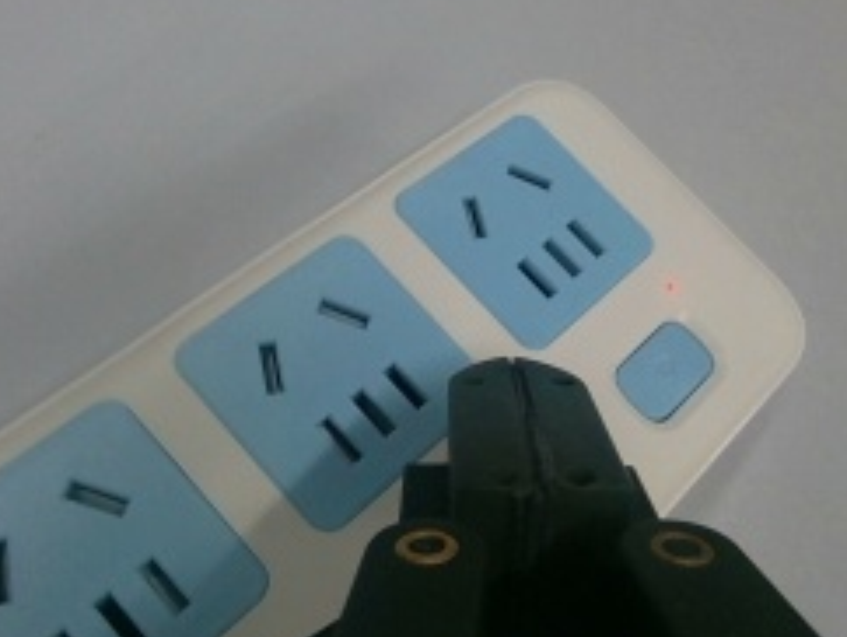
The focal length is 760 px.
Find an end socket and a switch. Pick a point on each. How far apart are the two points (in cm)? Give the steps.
End socket: at (526, 229), depth ≈ 12.7 cm
Switch: at (666, 369), depth ≈ 12.5 cm
Offset in the image plane ≈ 3.3 cm
Depth offset = 12.7 - 12.5 = 0.2 cm
Total distance = √(offset in the image plane² + depth offset²) = √(3.3² + 0.2²) = 3.3 cm
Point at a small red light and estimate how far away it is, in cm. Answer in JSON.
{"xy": [680, 316], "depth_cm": 12.9}
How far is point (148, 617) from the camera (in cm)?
9.4
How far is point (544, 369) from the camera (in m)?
0.107
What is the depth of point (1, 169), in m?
0.142
